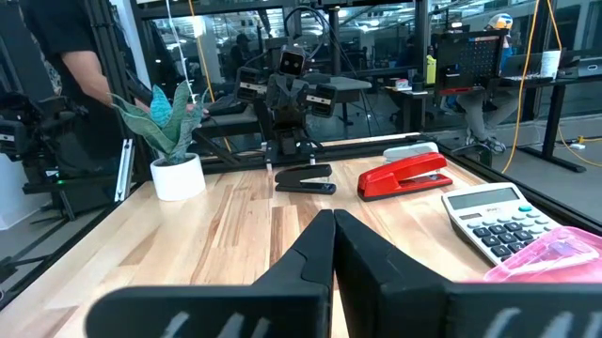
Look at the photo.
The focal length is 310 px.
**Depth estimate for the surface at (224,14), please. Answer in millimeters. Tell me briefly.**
The surface at (224,14) has a depth from the camera of 3382 millimeters.

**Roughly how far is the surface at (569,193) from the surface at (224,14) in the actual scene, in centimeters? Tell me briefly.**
The estimated distance from the surface at (224,14) to the surface at (569,193) is 363 centimeters.

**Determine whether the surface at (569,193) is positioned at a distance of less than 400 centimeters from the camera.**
Yes.

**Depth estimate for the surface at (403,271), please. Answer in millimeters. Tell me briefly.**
The depth of the surface at (403,271) is 63 millimeters.

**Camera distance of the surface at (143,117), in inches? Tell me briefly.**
The surface at (143,117) lies at roughly 21 inches from the camera.

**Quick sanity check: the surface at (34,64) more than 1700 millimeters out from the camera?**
Yes.

